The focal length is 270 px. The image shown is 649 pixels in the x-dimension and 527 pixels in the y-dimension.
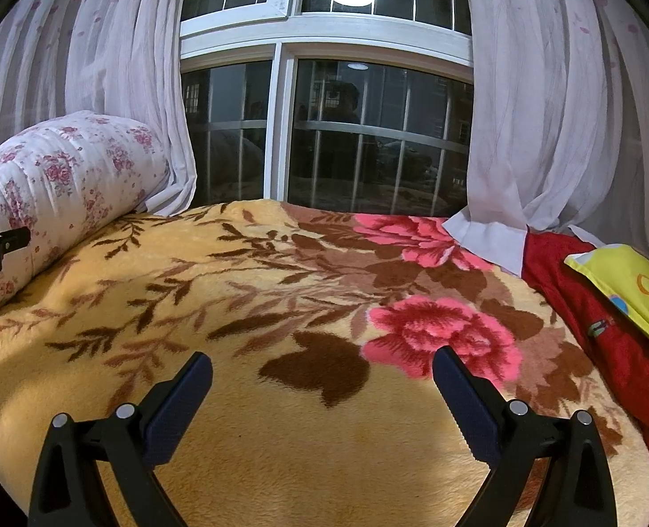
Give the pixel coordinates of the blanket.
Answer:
[320, 457]

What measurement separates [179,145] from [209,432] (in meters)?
0.641

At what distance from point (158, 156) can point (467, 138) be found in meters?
0.797

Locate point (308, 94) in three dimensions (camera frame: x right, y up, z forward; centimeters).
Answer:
(-4.1, 43.9, 61.2)

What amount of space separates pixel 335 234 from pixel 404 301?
0.218 metres

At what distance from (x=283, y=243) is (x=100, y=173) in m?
0.408

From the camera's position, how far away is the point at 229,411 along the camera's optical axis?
0.623ft

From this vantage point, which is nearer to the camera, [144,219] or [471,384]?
[471,384]

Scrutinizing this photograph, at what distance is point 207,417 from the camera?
0.589ft

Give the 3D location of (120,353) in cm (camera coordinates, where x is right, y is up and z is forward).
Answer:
(-21.6, -9.2, 21.8)

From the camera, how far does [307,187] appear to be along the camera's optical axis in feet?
2.385

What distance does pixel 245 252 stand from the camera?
443mm

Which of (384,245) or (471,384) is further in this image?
(384,245)

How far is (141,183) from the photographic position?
52.6 centimetres

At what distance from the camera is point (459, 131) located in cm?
59.1

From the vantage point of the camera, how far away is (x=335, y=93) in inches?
23.75

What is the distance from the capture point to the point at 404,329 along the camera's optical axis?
0.303 meters

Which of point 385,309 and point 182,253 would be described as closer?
point 385,309
